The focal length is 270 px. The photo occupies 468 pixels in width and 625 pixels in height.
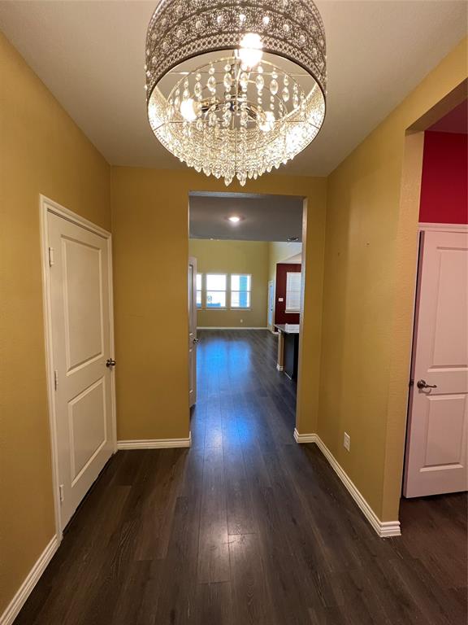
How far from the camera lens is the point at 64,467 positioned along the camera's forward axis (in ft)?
5.65

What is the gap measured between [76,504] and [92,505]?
4.4 inches

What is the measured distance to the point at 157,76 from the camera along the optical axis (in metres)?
0.71

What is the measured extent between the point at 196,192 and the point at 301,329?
170 centimetres

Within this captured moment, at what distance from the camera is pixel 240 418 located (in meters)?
3.30

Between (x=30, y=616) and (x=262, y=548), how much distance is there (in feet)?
3.95

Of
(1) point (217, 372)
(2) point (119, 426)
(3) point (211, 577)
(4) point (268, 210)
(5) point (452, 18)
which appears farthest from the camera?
(1) point (217, 372)

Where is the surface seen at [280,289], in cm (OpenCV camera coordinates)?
(159, -79, 912)

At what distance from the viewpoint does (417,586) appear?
1.44 meters

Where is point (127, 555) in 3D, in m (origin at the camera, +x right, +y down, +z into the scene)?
(-0.63, 1.43, 1.58)

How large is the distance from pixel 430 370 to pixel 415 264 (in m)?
0.82

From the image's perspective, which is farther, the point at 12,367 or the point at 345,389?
the point at 345,389

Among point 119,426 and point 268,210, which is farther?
point 268,210

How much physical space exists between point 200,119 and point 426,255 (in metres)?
1.67

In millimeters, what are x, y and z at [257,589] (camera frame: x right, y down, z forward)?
(126, 1460, 1412)

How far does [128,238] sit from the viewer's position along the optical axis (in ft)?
8.12

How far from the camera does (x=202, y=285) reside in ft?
33.4

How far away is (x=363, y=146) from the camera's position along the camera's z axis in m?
1.98

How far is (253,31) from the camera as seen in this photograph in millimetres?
629

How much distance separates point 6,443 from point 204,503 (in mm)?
1386

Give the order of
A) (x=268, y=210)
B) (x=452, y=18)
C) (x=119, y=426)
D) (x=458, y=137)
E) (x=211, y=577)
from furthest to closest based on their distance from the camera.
1. (x=268, y=210)
2. (x=119, y=426)
3. (x=458, y=137)
4. (x=211, y=577)
5. (x=452, y=18)

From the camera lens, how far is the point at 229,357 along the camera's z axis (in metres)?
6.27

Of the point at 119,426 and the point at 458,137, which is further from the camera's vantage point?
the point at 119,426
